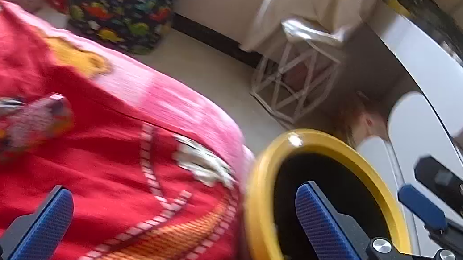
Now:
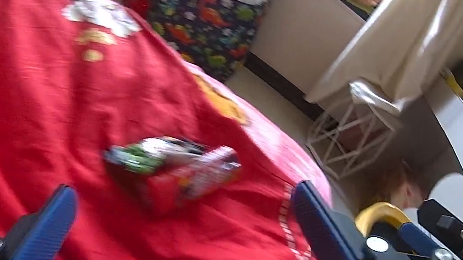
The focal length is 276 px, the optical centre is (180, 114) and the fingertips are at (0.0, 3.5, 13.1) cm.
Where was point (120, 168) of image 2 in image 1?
out of view
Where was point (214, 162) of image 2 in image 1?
[36, 110]
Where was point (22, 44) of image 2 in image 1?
out of view
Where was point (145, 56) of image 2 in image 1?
out of view
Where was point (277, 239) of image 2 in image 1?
[136, 186]
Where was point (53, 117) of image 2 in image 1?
out of view
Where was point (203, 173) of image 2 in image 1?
[21, 122]
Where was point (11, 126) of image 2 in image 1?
out of view
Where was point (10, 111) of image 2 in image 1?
out of view
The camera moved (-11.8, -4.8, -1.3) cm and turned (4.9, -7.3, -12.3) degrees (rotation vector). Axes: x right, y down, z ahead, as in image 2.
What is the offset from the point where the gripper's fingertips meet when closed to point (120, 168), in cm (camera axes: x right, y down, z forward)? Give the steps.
In image 1: out of view, so can't triangulate
Estimated depth ≈ 20.4 cm
Right of the camera ≈ -4.6 cm
Down from the camera ≈ 4.1 cm
Offset = (right, down, depth) - fingertips = (-4.6, 4.1, 20.4) - (0.0, 3.5, 13.1) = (-4.6, 0.6, 7.3) cm
Would the fingertips close on that exact spot? no
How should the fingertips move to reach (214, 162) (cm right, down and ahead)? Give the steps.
In image 1: (36, 110)
Lens distortion: too large to triangulate
Estimated depth ≈ 22.8 cm
Right of the camera = (x - centre x) × depth / focal length = (214 - 180) × 22.8 / 276 = 2.8 cm
Down from the camera = (y - centre y) × depth / focal length = (162 - 114) × 22.8 / 276 = 4.0 cm
Offset = (right, down, depth) - fingertips = (2.8, 4.0, 22.8) - (0.0, 3.5, 13.1) = (2.8, 0.5, 9.7) cm
Would the fingertips close on that exact spot? no
